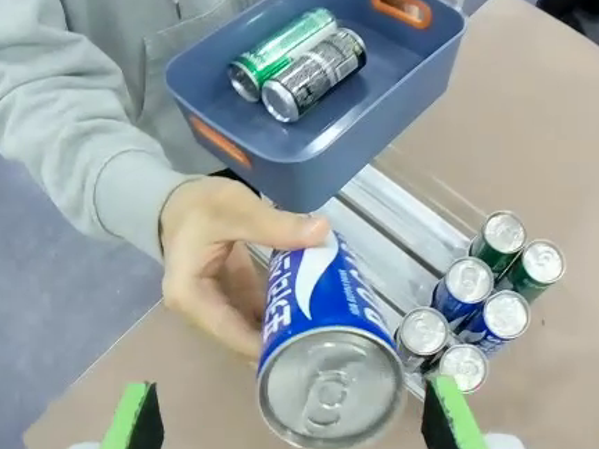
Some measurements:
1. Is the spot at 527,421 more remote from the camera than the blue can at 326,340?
yes
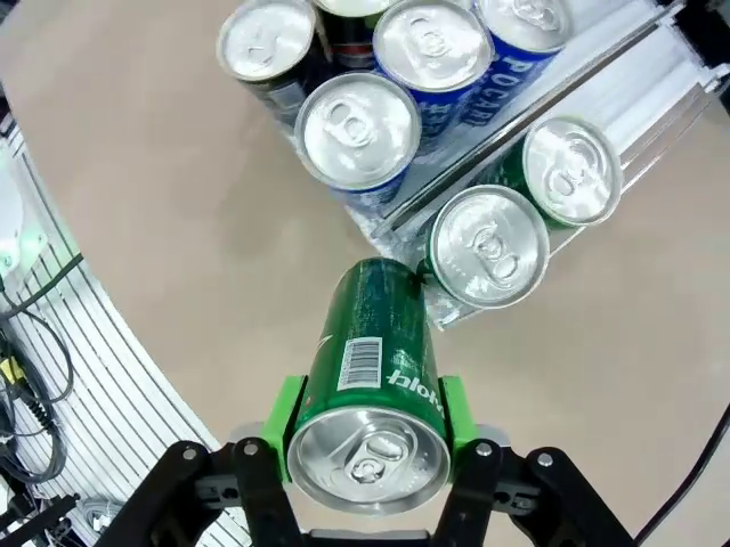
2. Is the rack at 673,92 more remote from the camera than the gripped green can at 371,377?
yes
